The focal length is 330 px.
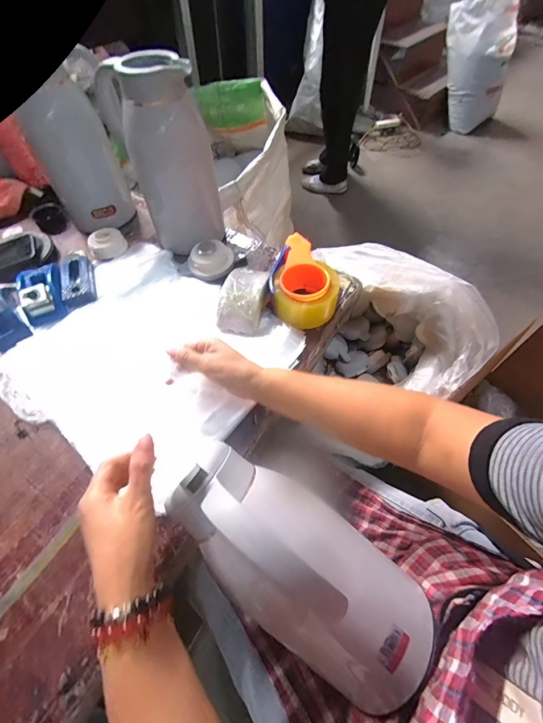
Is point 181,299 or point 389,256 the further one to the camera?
point 389,256

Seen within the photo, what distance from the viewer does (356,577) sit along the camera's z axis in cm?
32.7

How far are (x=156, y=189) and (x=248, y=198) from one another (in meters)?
0.29

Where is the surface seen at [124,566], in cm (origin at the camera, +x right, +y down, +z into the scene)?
(-11.6, 16.2, 25.8)

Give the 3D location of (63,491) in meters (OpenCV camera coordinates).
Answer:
(-0.260, 0.163, 0.407)

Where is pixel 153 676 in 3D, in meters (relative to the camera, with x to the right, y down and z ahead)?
(-0.085, 0.227, 0.235)

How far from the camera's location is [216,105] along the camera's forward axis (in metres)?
1.08

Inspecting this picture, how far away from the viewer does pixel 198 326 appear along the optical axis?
54.6cm

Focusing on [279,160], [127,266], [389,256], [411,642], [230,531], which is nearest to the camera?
[230,531]

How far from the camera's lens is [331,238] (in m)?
2.00

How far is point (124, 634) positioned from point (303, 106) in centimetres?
292.8

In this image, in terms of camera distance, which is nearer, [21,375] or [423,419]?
[423,419]

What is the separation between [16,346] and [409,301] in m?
0.71

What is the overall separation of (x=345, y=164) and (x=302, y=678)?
2.36 metres

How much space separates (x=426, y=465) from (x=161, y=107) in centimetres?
60.7

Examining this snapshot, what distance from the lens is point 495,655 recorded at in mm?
224

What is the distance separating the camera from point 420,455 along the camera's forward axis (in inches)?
13.65

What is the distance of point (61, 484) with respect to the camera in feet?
1.35

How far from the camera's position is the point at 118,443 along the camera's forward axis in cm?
43.6

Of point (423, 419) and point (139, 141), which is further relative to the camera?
point (139, 141)

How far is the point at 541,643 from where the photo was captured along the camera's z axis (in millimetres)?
198

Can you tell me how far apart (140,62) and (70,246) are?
0.38 metres

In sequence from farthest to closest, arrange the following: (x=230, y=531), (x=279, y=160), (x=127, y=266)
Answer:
(x=279, y=160)
(x=127, y=266)
(x=230, y=531)
